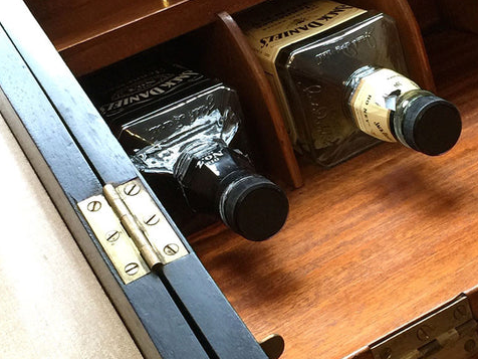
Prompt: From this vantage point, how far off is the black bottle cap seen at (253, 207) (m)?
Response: 0.737 metres

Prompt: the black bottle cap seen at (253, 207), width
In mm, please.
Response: 35 millimetres

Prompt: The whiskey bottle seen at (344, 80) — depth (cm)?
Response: 85.1 centimetres

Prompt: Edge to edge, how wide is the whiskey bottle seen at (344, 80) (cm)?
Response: 9.5 centimetres

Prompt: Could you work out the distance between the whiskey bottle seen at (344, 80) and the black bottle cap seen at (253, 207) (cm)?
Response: 14.2 centimetres

